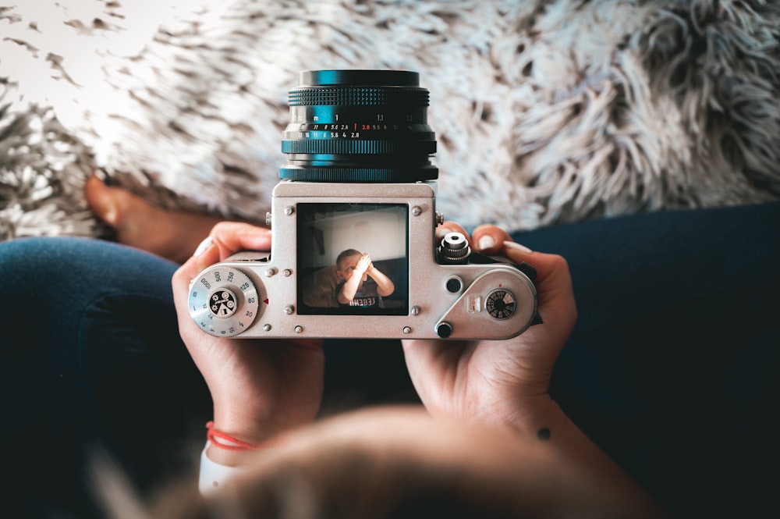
What distance separates the small round dial at <223, 301> from the camera?
1: 10.0 inches 2: 16.8 inches 3: 5.9 inches
2: 16.8 inches
What's the depth of the lens focus ring at <359, 96> in this frame?
1: 25.9 inches 2: 16.9 inches
2: 16.9 inches
Camera-to-camera lens at <359, 128> range?
1: 9.6 inches 2: 17.0 inches
2: 17.0 inches
how far away is the lens aperture ring at <359, 173> from the camera in this shot
1: 31.5 inches 2: 58.5 inches 3: 9.1 inches 4: 16.9 inches
4: 16.9 inches
What's the camera's distance to the point at <117, 214>?
1: 34.9 inches 2: 24.6 inches 3: 70.1 inches 4: 49.4 inches
2: 24.6 inches
Find the distance between the point at <303, 116> and the camera.
1: 17.3 inches 2: 158.7 inches 3: 36.3 inches 4: 75.9 inches
1: 17.3 inches
